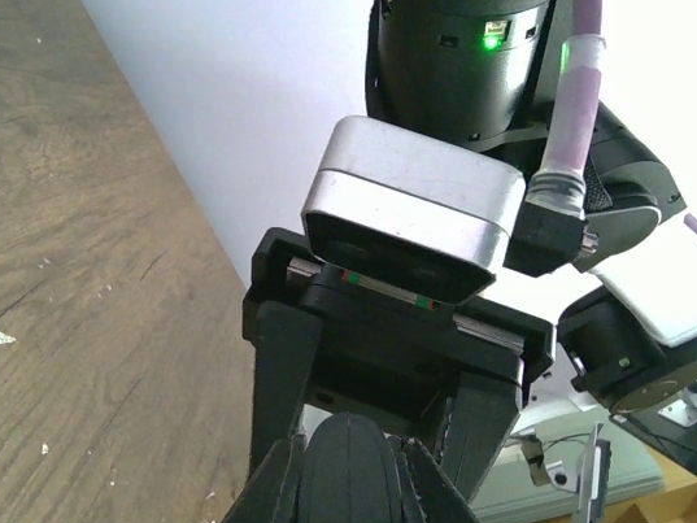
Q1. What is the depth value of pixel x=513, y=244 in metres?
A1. Approx. 0.103 m.

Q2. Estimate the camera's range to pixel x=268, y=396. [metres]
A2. Approx. 0.142 m.

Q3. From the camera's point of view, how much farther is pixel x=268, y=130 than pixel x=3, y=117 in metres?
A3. Approx. 0.314 m.

